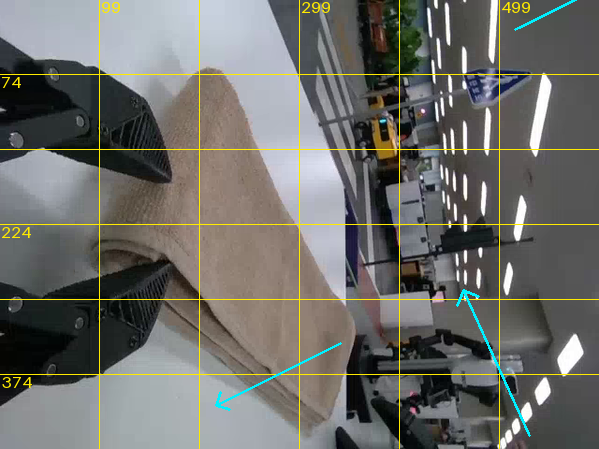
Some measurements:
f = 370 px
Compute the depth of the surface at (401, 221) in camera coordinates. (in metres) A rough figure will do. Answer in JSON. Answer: {"estimate_m": 8.9}
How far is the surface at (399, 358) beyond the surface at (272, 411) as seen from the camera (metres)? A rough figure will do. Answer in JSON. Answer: {"estimate_m": 2.8}
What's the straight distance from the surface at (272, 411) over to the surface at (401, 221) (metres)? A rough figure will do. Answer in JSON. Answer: {"estimate_m": 8.9}
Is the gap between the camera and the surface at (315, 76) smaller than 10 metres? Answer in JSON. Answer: {"estimate": true}
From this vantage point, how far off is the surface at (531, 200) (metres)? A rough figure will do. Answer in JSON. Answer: {"estimate_m": 5.6}
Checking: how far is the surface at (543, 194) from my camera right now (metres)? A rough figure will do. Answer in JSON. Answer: {"estimate_m": 5.1}
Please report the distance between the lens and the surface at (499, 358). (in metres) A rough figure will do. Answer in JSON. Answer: {"estimate_m": 2.8}
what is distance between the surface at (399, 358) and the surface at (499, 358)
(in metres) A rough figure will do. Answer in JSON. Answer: {"estimate_m": 0.8}
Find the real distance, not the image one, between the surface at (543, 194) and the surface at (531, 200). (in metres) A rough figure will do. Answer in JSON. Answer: {"estimate_m": 0.5}
